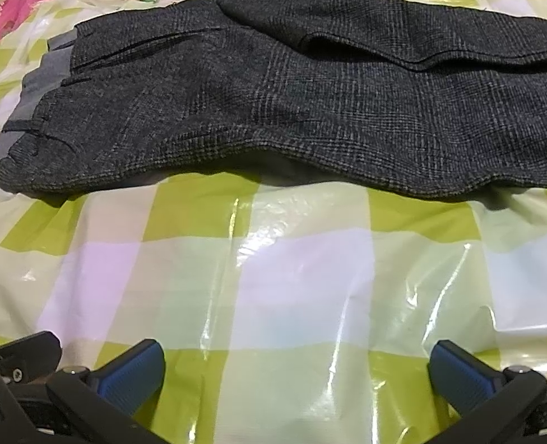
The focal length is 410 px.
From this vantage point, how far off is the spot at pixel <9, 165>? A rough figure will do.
293 mm

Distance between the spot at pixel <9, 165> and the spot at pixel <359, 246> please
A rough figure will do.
285 mm

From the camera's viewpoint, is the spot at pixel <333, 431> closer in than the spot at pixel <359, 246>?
Yes

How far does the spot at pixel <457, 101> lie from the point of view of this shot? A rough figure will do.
265 mm

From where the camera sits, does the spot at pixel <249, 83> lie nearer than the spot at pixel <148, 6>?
Yes

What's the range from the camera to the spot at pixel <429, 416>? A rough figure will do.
128 mm

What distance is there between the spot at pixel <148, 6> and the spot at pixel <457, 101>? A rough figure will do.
529 mm

